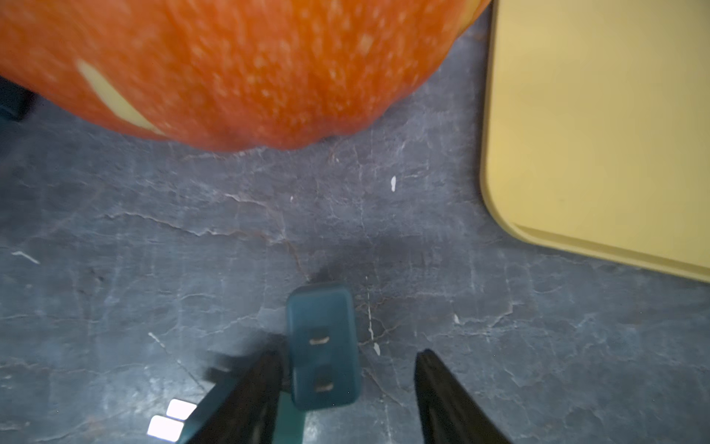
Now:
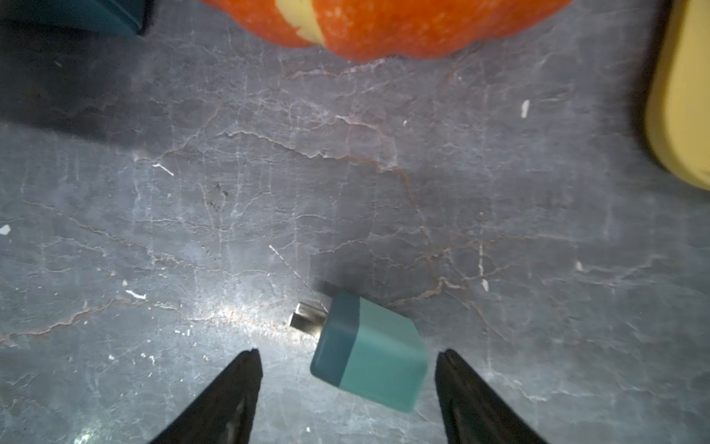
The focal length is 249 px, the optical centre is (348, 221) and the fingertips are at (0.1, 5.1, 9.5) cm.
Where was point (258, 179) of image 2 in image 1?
[140, 261]
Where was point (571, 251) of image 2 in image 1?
[448, 306]
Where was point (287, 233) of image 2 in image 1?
[170, 317]
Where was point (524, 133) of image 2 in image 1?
[394, 203]
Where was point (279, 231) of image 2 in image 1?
[161, 315]
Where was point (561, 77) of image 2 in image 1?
[418, 158]
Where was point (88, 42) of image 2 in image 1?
out of view
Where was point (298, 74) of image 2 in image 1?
[188, 158]
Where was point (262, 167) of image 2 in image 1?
[145, 247]
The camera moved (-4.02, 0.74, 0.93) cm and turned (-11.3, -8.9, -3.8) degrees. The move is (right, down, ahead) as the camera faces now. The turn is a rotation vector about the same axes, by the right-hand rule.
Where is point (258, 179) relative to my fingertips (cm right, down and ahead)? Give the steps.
In image 1: (140, 261)
Lens distortion: small
With the camera's turn undone = (140, 261) rotated by (11.3, 8.9, 3.8) degrees = (199, 199)
Disparity in x = 199 - 258 = -59 px
Pixels from centre = 199 - 348 = -149 px
Depth = (focal length × move right - pixels from centre × move ahead) / disparity = (249 × (-4.02) - (-149) × 0.93) / (-59) = (-1000.98 - (-138.57)) / (-59) = -862.41 / (-59) = 14.6 cm
Right of the camera ≈ -5.3 cm
Down from the camera ≈ -2.3 cm
From the fingertips = (right, down, depth) - fingertips = (-5.3, -2.3, 14.6) - (0.1, 5.1, 9.5) = (-5.4, -7.4, 5.1) cm
Would the fingertips close on that exact spot? no
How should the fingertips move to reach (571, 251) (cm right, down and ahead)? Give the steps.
In image 1: (448, 306)
Lens distortion: small
With the camera's turn undone = (448, 306) rotated by (11.3, 8.9, 3.8) degrees = (485, 266)
Disparity in x = 485 - 571 = -86 px
Pixels from centre = 485 - 348 = 137 px
Depth = (focal length × move right - pixels from centre × move ahead) / disparity = (249 × (-4.02) - 137 × 0.93) / (-86) = (-1000.98 - 127.41) / (-86) = -1128.39 / (-86) = 13.1 cm
Right of the camera = (x - centre x) × depth / focal length = (571 - 348) × 13.1 / 249 = 11.7 cm
Down from the camera = (y - centre y) × depth / focal length = (251 - 221) × 13.1 / 249 = 1.6 cm
From the fingertips = (right, down, depth) - fingertips = (11.7, 1.6, 13.1) - (0.1, 5.1, 9.5) = (11.6, -3.5, 3.6) cm
Would the fingertips close on that exact spot? no
